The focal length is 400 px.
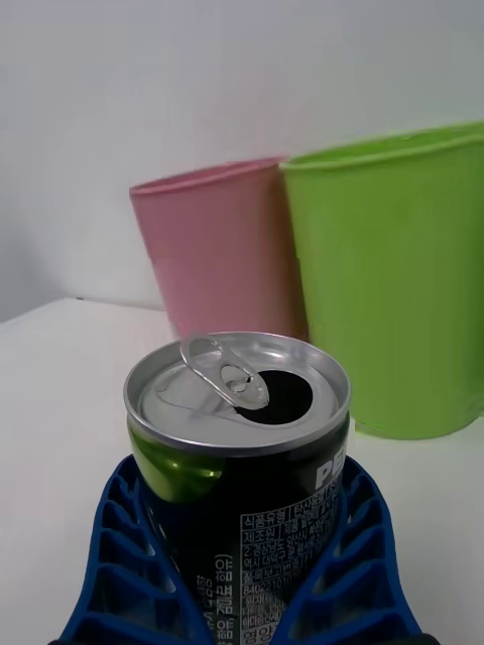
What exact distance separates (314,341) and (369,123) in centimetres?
21.0

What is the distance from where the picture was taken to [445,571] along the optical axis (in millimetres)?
224

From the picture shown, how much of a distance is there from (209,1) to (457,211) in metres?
0.341

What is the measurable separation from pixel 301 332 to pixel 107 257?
42.5 cm

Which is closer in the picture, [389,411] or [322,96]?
[389,411]

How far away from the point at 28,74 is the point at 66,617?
2.234ft

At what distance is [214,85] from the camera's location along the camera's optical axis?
0.431 meters

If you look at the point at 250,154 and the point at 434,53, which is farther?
the point at 250,154

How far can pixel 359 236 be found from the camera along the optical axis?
0.254 metres

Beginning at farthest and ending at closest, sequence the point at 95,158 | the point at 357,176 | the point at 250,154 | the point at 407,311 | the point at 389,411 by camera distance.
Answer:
the point at 95,158, the point at 250,154, the point at 389,411, the point at 407,311, the point at 357,176

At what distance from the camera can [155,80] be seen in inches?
18.45

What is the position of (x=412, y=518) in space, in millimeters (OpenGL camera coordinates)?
(115, -127, -257)

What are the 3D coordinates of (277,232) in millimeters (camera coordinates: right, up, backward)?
(35, 82, -347)

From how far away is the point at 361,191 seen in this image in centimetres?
23.8

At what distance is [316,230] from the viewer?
27.6cm

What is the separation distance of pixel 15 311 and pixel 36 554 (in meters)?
0.870

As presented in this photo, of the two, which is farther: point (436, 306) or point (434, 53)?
point (434, 53)

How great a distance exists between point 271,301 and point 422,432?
0.549 ft

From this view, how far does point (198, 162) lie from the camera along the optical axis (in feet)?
1.612

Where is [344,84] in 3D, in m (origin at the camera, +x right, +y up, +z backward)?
(0.098, 0.223, -0.361)

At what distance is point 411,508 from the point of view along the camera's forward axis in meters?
0.263

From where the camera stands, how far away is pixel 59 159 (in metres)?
0.635

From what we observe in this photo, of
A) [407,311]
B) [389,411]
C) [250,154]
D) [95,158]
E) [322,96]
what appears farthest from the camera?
[95,158]
